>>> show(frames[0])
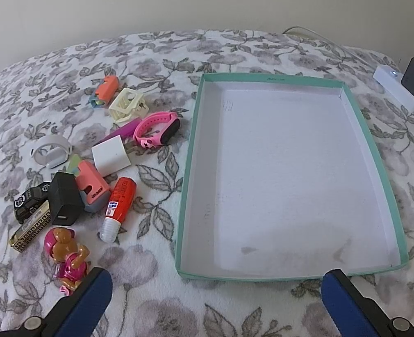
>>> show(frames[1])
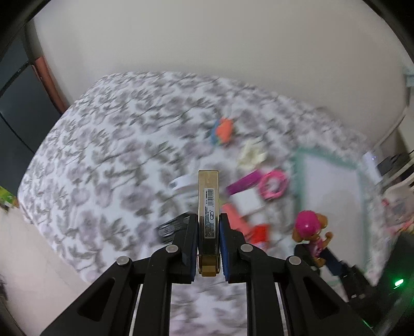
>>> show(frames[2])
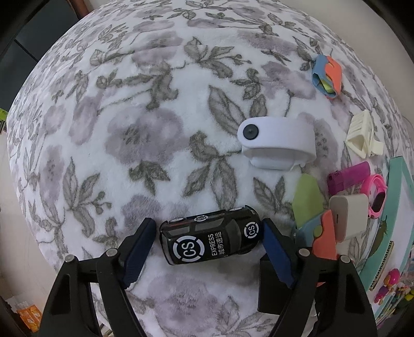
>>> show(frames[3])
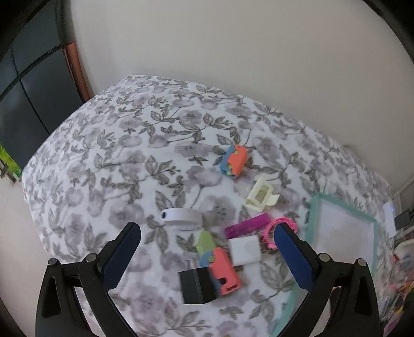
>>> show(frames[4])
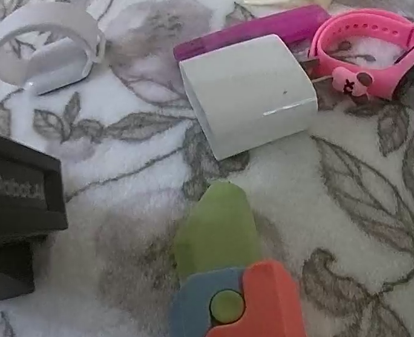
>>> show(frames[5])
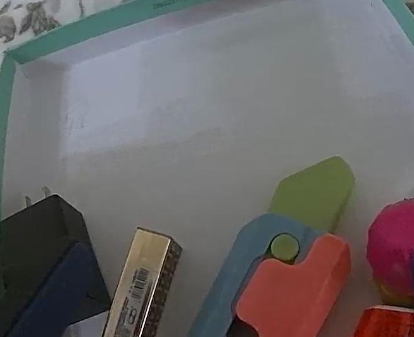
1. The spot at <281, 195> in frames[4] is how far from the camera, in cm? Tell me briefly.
Somewhere near 14.1 cm.
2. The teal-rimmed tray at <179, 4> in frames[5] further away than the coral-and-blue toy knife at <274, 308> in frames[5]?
yes
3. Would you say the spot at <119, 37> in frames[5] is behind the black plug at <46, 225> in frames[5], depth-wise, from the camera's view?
yes
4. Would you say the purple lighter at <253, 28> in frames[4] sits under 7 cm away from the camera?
no
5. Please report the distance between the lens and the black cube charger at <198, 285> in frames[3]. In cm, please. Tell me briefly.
Maybe 16.9 cm.
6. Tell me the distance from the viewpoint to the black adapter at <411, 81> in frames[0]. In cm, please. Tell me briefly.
About 32.8 cm.
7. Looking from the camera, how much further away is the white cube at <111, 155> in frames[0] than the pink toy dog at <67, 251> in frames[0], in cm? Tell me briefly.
Depth difference is 7.2 cm.
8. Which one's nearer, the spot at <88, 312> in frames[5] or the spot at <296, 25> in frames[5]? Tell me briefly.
That would be the spot at <88, 312> in frames[5].
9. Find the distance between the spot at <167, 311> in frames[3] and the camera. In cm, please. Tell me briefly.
The camera is 17.3 cm from the spot at <167, 311> in frames[3].
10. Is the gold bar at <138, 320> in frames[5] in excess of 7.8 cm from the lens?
yes
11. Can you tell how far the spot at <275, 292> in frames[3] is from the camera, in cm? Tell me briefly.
Estimated at 19.0 cm.
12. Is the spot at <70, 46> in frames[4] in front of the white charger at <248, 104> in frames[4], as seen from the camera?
no
